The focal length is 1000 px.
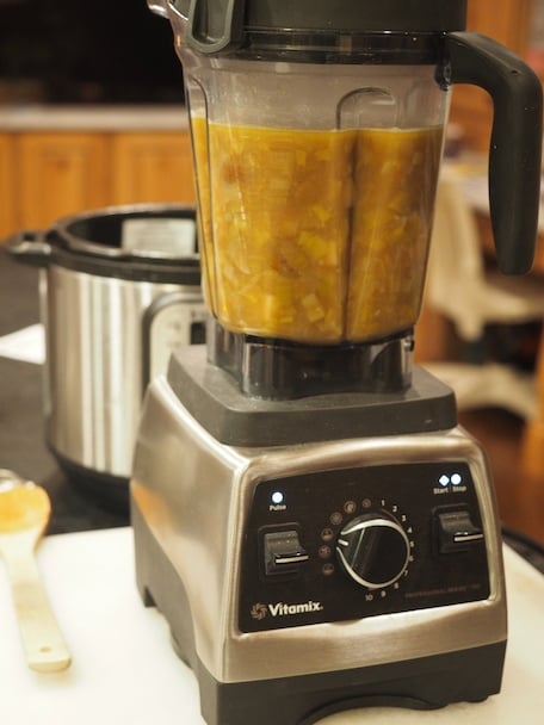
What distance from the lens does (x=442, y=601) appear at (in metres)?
0.68

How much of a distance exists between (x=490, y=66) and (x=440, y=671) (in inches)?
15.9

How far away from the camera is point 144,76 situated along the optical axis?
4602 mm

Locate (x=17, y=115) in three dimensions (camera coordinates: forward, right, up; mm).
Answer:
(4051, -1029, 1000)

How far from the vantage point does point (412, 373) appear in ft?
2.41

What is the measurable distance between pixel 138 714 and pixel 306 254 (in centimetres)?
33

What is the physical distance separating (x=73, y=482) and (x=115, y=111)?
134 inches

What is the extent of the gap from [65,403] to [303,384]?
1.26 ft

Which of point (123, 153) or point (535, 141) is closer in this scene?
point (535, 141)

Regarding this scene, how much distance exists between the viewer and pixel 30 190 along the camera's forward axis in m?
4.14

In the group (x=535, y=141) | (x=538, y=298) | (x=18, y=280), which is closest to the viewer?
(x=535, y=141)

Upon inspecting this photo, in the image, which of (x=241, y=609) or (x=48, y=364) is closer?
(x=241, y=609)

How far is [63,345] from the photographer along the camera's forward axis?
99cm

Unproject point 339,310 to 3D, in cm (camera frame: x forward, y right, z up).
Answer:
(68, 5, 4)

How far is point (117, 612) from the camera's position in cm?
82

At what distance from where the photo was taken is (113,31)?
178 inches

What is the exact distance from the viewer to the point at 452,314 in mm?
3336

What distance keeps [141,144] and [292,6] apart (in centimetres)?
366

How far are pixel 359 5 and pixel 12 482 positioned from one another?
0.60m

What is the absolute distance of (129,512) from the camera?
101 cm

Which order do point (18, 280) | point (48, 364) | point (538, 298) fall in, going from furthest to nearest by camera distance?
point (538, 298) > point (18, 280) > point (48, 364)

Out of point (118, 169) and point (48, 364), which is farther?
point (118, 169)

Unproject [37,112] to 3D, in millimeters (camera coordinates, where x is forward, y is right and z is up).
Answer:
(4113, -961, 1025)
